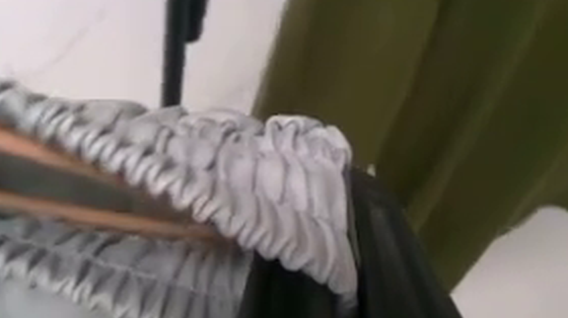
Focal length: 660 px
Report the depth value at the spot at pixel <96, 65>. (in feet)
4.1ft
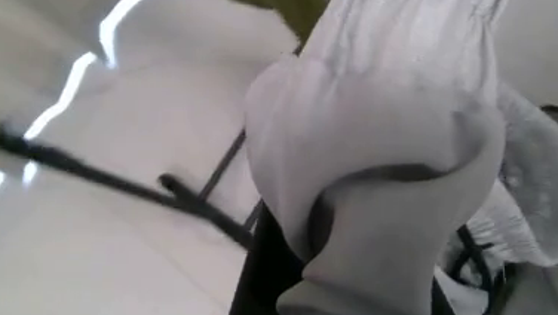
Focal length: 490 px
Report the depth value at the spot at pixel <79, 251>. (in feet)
4.1ft
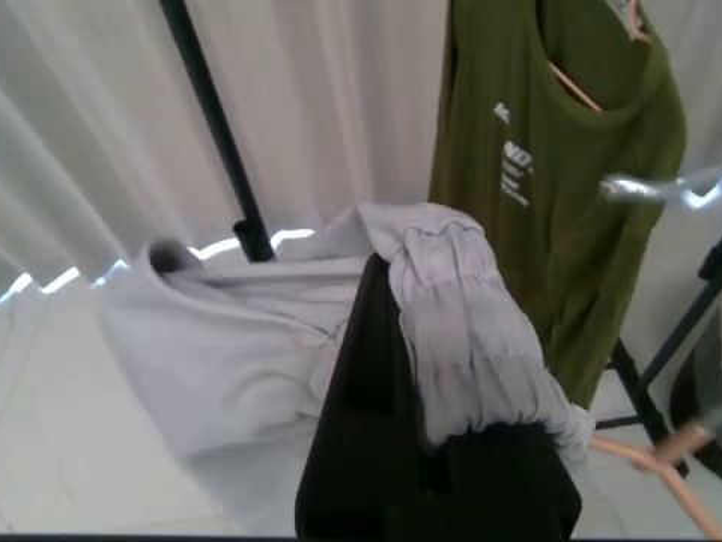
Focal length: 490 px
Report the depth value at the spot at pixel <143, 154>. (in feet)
4.3ft
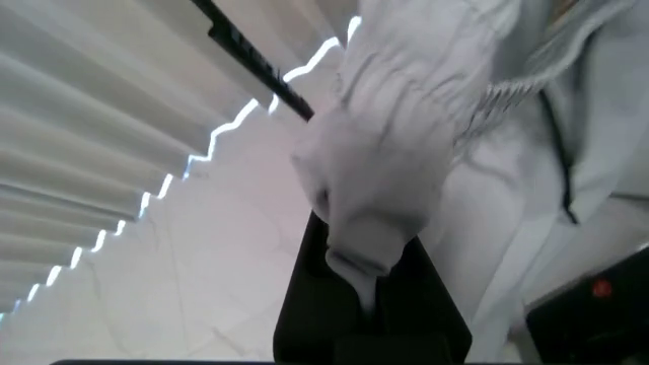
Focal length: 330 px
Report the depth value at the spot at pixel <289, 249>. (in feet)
3.9ft
